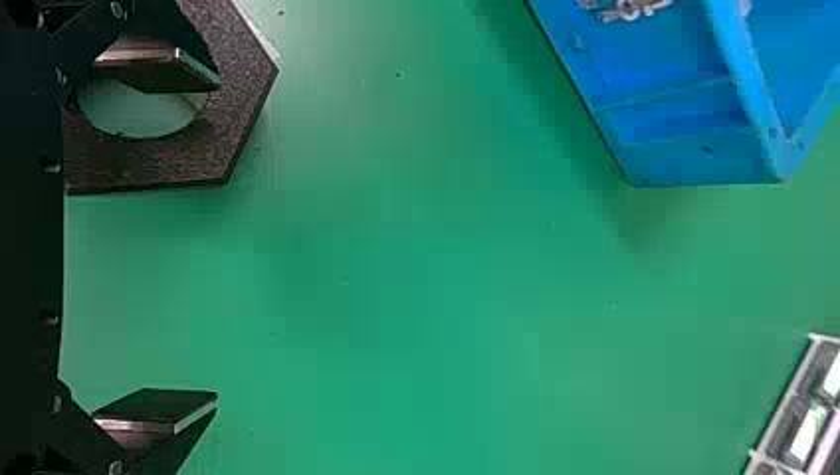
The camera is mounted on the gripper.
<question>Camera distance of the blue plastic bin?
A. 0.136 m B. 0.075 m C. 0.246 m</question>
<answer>C.</answer>
